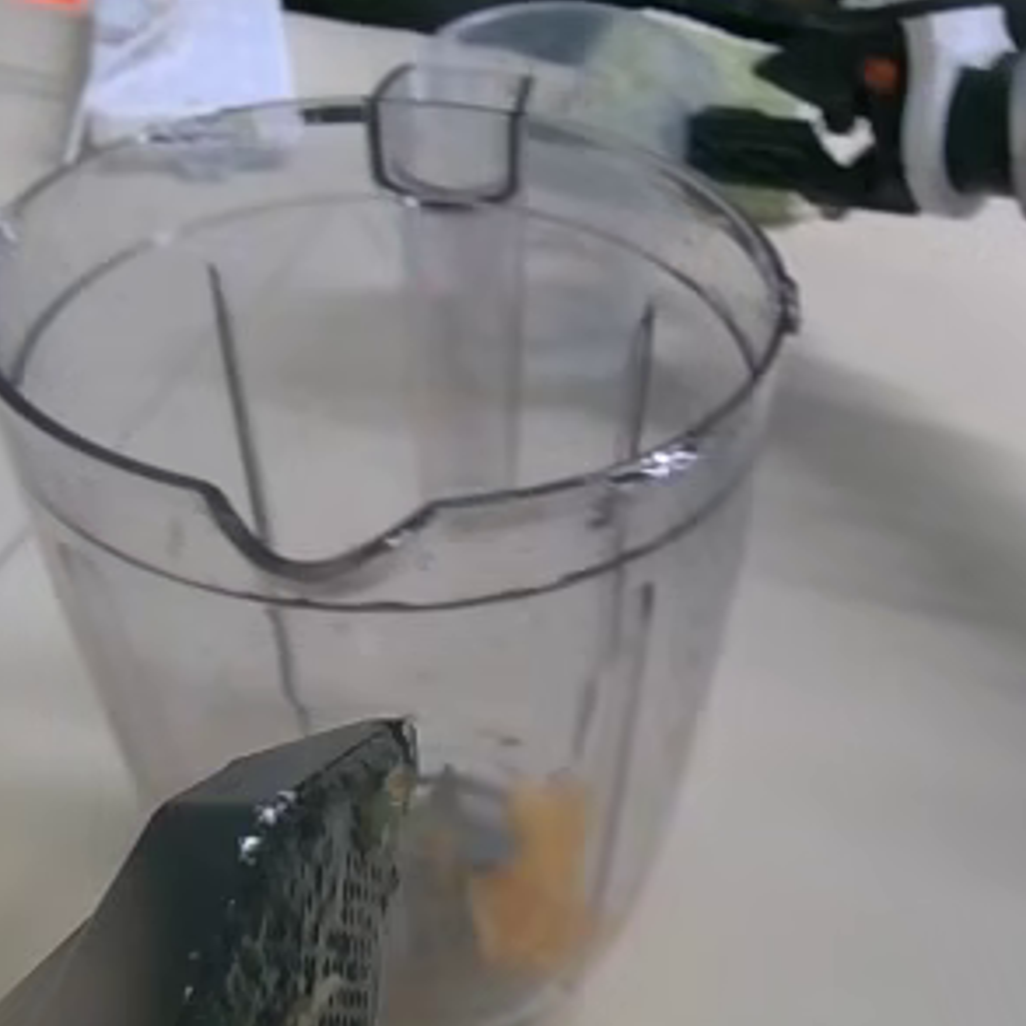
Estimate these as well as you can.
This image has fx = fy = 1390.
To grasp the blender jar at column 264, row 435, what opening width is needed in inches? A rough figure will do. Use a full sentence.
The width of the blender jar at column 264, row 435 is 4 inches.

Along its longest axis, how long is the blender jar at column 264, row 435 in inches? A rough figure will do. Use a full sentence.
Along its longest axis, the blender jar at column 264, row 435 measures 7 inches.

